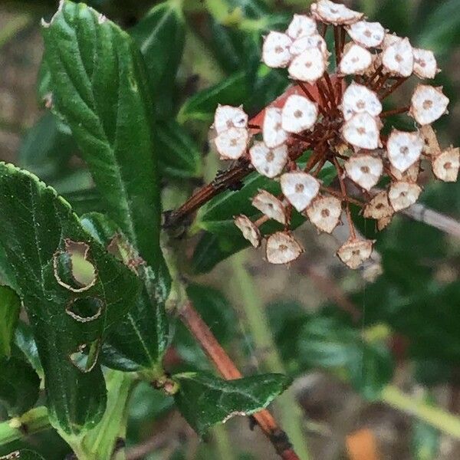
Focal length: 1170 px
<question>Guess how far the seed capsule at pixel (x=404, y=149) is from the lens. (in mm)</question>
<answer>From where the picture was taken, the seed capsule at pixel (x=404, y=149) is about 119 millimeters away.</answer>
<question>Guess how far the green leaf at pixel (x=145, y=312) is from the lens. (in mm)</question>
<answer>From where the picture was taken, the green leaf at pixel (x=145, y=312) is about 137 millimeters away.</answer>
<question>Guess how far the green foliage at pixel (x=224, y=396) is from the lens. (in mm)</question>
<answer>From where the picture was taken, the green foliage at pixel (x=224, y=396) is about 129 millimeters away.</answer>
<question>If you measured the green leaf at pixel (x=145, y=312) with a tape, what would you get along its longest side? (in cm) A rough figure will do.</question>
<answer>Lengthwise, the green leaf at pixel (x=145, y=312) comes in at around 2 centimeters.</answer>
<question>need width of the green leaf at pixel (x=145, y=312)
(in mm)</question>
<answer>The width across the green leaf at pixel (x=145, y=312) works out to 8 millimeters.</answer>
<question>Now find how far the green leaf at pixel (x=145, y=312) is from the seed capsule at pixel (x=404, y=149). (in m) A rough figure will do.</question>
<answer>From the seed capsule at pixel (x=404, y=149) to the green leaf at pixel (x=145, y=312) it is 0.04 meters.</answer>
